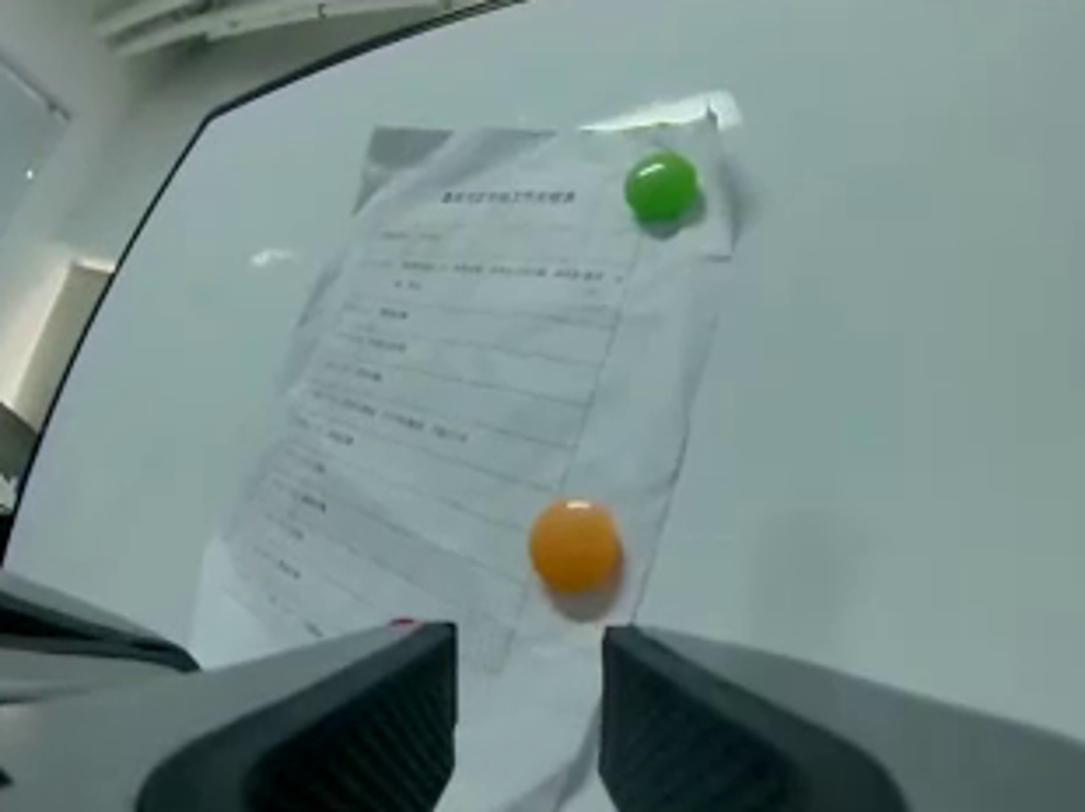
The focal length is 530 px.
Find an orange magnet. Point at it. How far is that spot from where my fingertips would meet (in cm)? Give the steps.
Where the fingertips would meet: at (491, 625), depth ≈ 10.7 cm
Orange magnet: at (575, 547), depth ≈ 15.9 cm
Forward = object depth - fingertip depth = 15.9 - 10.7 = 5.2 cm
Right of the fingertips ≈ 2.3 cm
Down from the fingertips ≈ 0.0 cm
Straight-line distance = √(forward² + right² + down²) = √(5.2² + 2.3² + 0.0²) = 5.7 cm
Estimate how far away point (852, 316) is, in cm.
15.2
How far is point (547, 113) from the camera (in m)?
0.26
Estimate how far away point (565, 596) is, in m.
0.16
